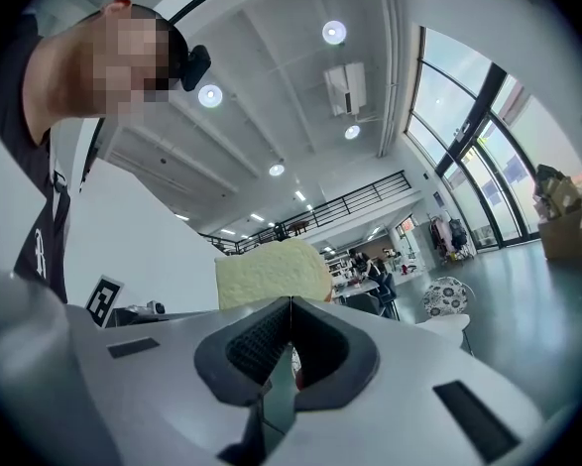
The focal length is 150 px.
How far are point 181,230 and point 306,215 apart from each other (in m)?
4.209

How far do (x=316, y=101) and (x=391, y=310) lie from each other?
5.596 m

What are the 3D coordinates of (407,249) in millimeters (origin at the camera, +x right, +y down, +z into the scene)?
(5703, 854, 6250)

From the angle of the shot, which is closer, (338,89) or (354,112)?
(338,89)

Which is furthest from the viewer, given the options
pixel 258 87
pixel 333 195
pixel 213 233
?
pixel 213 233

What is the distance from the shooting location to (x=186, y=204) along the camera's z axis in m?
6.310

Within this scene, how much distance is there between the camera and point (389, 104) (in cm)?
277.5

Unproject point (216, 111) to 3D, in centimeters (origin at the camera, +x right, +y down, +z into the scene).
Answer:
(-213.5, -346.0, 326.4)

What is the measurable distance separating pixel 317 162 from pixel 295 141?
1.236 m

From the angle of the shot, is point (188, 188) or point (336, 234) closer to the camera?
point (336, 234)

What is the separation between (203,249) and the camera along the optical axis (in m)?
2.998

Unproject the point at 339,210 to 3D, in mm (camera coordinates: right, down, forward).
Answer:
(1722, -781, 5122)

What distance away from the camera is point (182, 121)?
311.4 cm

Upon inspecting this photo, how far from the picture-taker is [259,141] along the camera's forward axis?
4666 millimetres

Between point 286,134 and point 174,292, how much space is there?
5423mm

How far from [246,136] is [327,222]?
4032 mm

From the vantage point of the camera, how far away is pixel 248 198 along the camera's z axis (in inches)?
260.29

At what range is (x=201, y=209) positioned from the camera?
277.38 inches

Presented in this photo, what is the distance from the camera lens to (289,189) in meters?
6.104

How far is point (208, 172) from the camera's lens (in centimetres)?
507.5

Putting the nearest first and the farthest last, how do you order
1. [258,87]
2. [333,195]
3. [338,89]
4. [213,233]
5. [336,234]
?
[338,89]
[258,87]
[336,234]
[333,195]
[213,233]

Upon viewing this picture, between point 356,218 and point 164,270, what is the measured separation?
503.0cm

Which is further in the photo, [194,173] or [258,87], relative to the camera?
[194,173]
